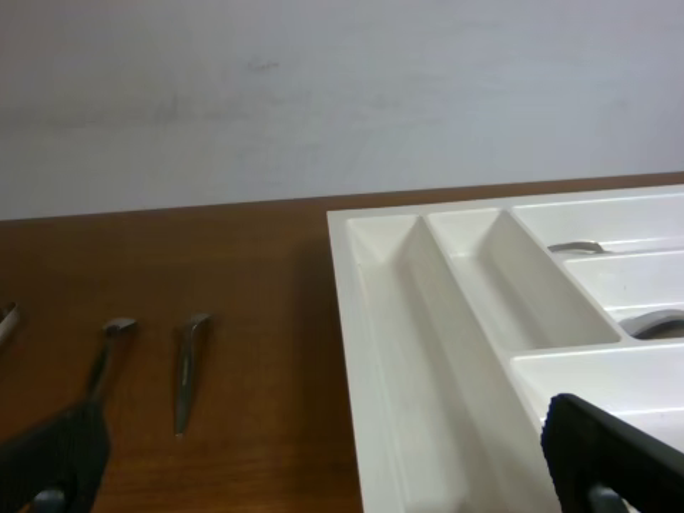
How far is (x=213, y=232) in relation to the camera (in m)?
0.541

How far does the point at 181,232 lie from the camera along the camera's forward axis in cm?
54.5

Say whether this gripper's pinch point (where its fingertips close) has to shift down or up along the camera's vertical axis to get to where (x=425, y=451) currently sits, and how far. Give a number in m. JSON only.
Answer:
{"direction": "down", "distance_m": 0.086}

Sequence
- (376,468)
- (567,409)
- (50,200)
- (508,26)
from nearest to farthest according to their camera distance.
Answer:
1. (567,409)
2. (376,468)
3. (508,26)
4. (50,200)

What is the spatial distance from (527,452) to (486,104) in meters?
0.457

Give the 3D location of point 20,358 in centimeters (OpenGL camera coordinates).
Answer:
(-25.9, -8.2, -36.2)

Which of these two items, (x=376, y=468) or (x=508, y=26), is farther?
(x=508, y=26)

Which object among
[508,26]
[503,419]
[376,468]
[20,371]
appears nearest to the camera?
[376,468]

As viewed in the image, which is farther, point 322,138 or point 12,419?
point 322,138

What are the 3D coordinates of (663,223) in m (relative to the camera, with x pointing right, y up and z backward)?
(0.329, 0.034, -0.479)

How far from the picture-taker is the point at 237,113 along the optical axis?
22.00 inches

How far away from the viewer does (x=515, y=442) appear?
0.250 m

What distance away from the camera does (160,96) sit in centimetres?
54.2

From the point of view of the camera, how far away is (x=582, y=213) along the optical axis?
468mm

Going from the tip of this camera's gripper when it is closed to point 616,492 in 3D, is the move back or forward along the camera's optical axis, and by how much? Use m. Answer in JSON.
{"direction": "back", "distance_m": 0.020}

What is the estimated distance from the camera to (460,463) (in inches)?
10.83

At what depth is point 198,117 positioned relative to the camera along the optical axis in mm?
557

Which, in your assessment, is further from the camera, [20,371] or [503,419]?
[20,371]

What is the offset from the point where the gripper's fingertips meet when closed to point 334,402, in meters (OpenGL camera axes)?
(-0.002, -0.065, -0.219)

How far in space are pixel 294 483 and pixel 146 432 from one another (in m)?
0.107

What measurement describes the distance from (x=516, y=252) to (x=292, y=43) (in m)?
0.340

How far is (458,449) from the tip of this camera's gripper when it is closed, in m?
0.220

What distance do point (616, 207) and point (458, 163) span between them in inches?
7.99

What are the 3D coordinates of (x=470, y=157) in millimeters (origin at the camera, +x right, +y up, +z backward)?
(168, 130, -611)

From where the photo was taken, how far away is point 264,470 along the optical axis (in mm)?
270

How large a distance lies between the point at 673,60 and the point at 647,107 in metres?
0.058

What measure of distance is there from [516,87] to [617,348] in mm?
400
